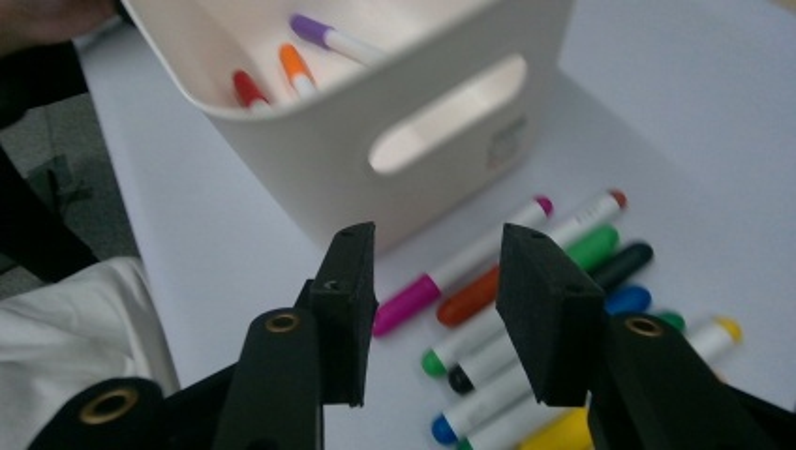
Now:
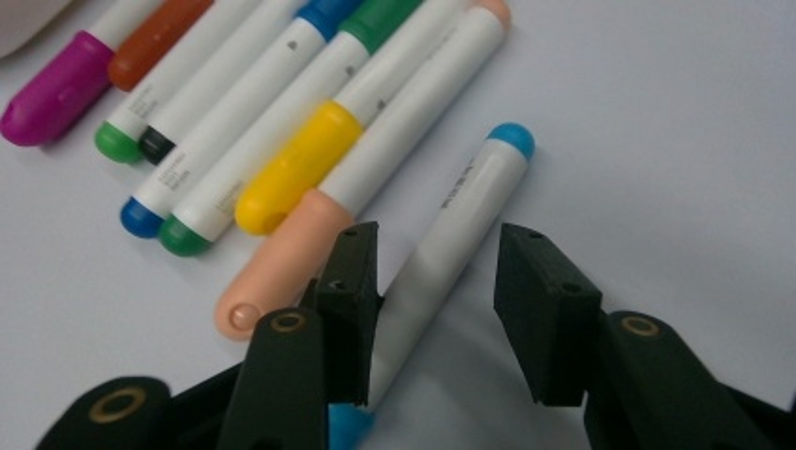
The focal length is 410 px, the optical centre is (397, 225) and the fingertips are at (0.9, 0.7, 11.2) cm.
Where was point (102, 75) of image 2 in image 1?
[429, 306]
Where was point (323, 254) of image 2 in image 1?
out of view
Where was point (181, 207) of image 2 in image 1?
[474, 438]
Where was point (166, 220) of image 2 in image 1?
[459, 441]
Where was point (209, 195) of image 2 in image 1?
[493, 439]
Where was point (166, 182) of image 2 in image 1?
[469, 419]
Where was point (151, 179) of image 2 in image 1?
[458, 410]
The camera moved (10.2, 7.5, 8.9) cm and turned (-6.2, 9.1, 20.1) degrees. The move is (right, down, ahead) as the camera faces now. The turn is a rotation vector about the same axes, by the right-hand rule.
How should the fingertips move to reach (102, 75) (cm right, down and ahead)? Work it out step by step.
Same point in image 1: (429, 306)
Lens distortion: small
Without the rotation = (429, 306) rotated by (6.2, -9.1, -20.1) degrees = (383, 257)
Shift in x = 383 - 102 = 281 px
Pixels from centre = 383 - 397 = -14 px
Depth = (focal length · move right - pixels from centre · move ahead) / shift = (410 · 10.2 - (-14) · 8.9) / 281 = (4182 - (-124.6)) / 281 = 4306.6 / 281 = 15.3 cm
Right of the camera ≈ -11.2 cm
Down from the camera ≈ -5.6 cm
Offset = (right, down, depth) - fingertips = (-11.2, -5.6, 15.3) - (0.9, 0.7, 11.2) = (-12.1, -6.3, 4.1) cm
If I closed now, would that point be between the fingertips? no
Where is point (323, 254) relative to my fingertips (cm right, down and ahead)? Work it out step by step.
Same point in image 1: out of view, so can't triangulate
Depth ≈ 11.8 cm
Right of the camera = (x - centre x) · depth / focal length = (323 - 397) · 11.8 / 410 = -2.1 cm
Down from the camera = (y - centre y) · depth / focal length = (254 - 225) · 11.8 / 410 = 0.8 cm
Offset = (right, down, depth) - fingertips = (-2.1, 0.8, 11.8) - (0.9, 0.7, 11.2) = (-3.0, 0.1, 0.6) cm
If I closed now, would that point be between the fingertips? maybe
